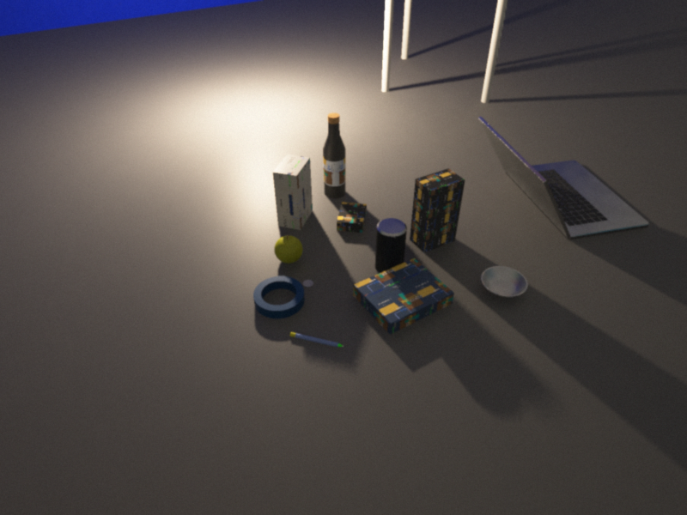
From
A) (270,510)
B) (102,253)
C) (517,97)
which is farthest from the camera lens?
(517,97)

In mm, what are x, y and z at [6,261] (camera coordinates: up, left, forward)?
(-9, 802, 1247)

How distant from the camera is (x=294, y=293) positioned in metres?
1.153

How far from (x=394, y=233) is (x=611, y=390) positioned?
50.8cm

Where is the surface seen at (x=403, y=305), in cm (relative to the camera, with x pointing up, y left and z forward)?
(-10.0, -12.3, 107.7)

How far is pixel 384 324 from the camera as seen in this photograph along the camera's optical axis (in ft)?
3.497

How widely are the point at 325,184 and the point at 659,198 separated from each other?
3.029 ft

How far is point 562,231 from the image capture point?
130.9 cm

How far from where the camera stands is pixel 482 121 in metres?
1.400

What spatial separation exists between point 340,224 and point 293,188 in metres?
0.152

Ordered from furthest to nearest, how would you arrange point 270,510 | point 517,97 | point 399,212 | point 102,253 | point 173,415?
point 517,97
point 399,212
point 102,253
point 173,415
point 270,510

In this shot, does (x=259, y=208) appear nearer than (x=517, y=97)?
Yes

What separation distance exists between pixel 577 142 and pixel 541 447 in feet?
3.822

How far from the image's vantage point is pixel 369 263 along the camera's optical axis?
4.047 ft

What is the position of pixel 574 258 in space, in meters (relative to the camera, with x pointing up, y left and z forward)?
(-0.003, -0.548, 1.245)

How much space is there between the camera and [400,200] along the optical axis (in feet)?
4.729

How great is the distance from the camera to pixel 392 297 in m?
1.097

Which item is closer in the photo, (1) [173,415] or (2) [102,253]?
(1) [173,415]

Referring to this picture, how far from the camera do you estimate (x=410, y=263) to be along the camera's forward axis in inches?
46.47

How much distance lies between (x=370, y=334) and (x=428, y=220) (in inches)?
12.31

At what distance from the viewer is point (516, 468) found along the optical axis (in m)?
0.841

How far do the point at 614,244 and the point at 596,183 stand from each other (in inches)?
10.59

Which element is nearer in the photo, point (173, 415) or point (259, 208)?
point (173, 415)
